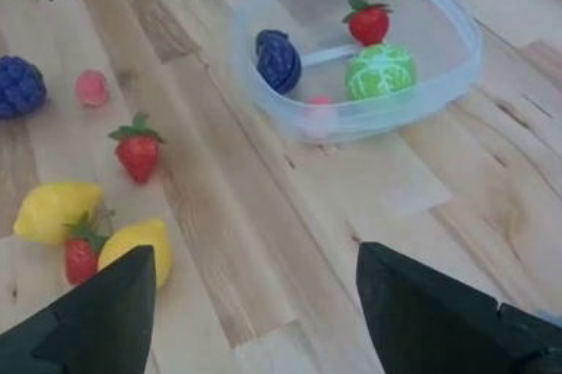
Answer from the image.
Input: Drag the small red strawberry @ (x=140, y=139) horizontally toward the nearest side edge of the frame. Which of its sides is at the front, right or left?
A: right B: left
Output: B
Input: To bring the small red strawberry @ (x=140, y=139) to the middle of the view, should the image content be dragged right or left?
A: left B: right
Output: B
